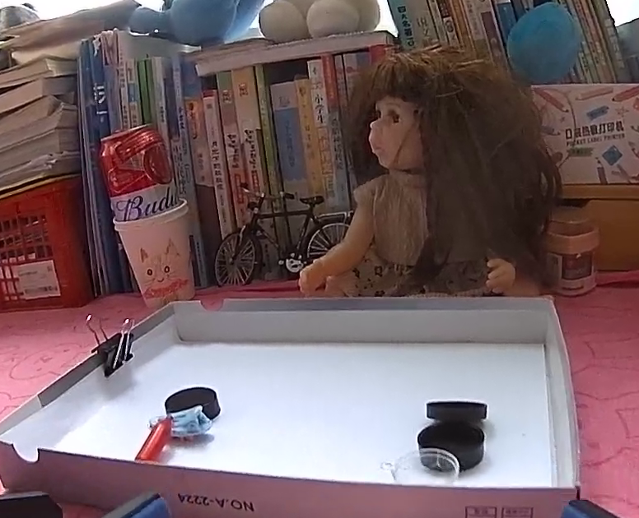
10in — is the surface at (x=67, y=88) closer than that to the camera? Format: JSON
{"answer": false}
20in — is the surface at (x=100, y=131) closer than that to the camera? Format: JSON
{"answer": false}
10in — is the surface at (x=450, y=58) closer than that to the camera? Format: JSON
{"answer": false}
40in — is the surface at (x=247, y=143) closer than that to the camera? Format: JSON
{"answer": true}
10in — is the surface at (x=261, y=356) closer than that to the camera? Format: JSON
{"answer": false}
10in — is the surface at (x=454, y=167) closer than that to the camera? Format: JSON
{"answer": false}
